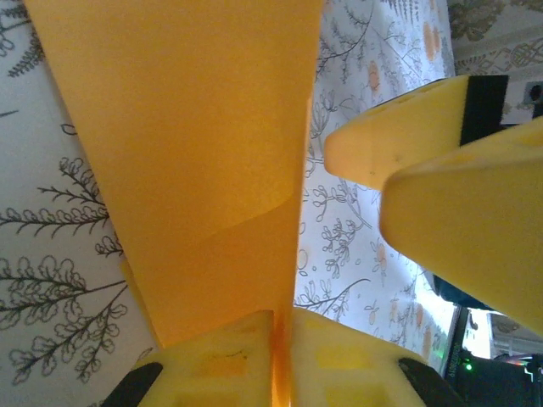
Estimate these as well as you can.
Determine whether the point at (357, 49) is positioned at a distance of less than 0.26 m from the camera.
Yes.

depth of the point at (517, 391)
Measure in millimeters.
323 mm.

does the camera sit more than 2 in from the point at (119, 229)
Yes.

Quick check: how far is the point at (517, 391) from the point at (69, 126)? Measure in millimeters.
430 mm.

